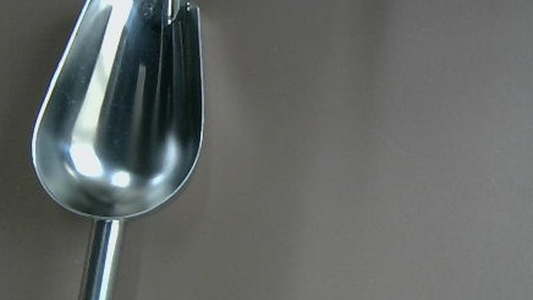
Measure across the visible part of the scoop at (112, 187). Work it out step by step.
Physical size: about 7.7 cm
Opposite edges: (32, 152), (157, 207)
Apparent size = sqrt((157 - 32)^2 + (207 - 152)^2) = 137 px
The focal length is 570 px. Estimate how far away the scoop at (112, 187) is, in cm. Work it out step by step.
Depth = focal length * physical size / apparent size = 570 * 7.7 / 137 = 32.0 cm
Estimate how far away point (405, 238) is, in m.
0.357
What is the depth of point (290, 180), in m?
0.359
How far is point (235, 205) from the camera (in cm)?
36.0
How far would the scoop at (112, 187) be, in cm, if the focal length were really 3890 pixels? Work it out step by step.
Depth = focal length * physical size / apparent size = 3890 * 7.7 / 137 = 218.6 cm
